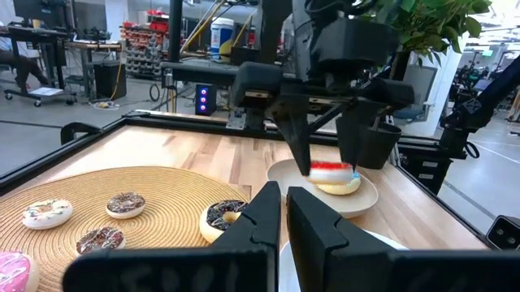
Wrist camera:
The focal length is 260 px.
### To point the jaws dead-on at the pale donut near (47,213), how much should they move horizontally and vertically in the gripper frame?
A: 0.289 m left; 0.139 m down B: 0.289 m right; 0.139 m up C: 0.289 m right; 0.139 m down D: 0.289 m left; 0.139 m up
A

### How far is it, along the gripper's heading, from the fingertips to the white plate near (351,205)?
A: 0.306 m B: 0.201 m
A

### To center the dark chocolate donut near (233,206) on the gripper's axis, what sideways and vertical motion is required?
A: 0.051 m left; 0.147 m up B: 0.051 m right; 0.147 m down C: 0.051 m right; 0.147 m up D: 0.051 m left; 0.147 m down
D

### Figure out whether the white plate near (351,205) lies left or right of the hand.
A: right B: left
A

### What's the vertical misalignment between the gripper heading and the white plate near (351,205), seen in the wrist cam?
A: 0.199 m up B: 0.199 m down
B

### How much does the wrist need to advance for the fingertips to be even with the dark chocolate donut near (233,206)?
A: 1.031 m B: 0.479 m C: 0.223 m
C

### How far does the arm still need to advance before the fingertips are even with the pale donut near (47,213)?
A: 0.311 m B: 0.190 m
B

